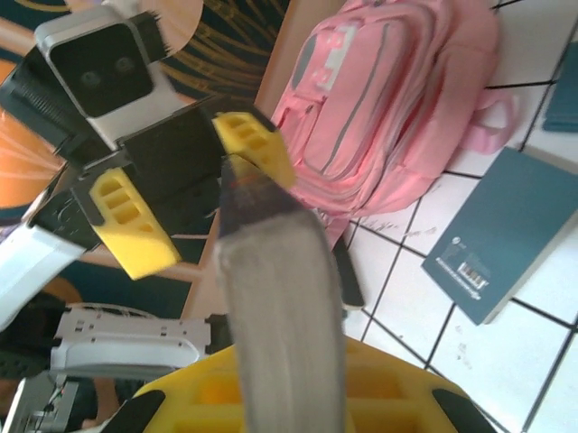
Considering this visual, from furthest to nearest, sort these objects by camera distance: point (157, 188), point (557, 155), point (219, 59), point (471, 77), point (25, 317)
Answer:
point (219, 59), point (25, 317), point (471, 77), point (557, 155), point (157, 188)

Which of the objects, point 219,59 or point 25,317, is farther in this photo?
point 219,59

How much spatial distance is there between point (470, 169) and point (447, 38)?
14.7 cm

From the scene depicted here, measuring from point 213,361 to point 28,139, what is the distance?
2.299 feet

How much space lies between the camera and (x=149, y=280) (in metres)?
0.800

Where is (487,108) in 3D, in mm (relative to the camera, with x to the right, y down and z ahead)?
(205, -115, 365)

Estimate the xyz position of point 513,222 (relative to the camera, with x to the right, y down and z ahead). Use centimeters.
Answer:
(20.2, 0.2, 31.7)

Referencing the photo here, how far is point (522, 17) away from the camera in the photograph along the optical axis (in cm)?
37.8

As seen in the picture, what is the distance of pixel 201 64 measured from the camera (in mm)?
731

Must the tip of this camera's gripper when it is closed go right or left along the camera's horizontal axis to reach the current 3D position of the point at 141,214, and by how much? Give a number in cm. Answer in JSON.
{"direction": "left", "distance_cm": 7.2}

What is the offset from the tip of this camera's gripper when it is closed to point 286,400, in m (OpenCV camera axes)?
(-0.002, -0.012, -0.048)

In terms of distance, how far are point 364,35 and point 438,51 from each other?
16.7cm

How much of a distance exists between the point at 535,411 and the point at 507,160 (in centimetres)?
21.6

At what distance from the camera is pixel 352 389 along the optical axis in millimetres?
67

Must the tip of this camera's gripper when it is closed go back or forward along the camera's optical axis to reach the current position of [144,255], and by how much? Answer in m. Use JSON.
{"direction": "forward", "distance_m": 0.072}

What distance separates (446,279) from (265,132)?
264mm

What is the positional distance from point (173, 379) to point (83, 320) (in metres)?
0.487

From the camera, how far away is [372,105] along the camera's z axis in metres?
0.452

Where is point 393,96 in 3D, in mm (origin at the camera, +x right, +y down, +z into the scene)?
(127, -152, 433)

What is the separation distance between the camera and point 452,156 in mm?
411

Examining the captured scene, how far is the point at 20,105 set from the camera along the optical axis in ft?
0.794

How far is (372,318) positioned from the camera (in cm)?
45.5

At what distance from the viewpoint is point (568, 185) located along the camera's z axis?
0.939ft

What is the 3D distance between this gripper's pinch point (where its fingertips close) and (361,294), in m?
0.406

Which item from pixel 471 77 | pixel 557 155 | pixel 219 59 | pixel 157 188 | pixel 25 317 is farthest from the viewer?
pixel 219 59

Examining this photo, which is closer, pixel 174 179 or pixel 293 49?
pixel 174 179

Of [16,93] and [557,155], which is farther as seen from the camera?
[557,155]
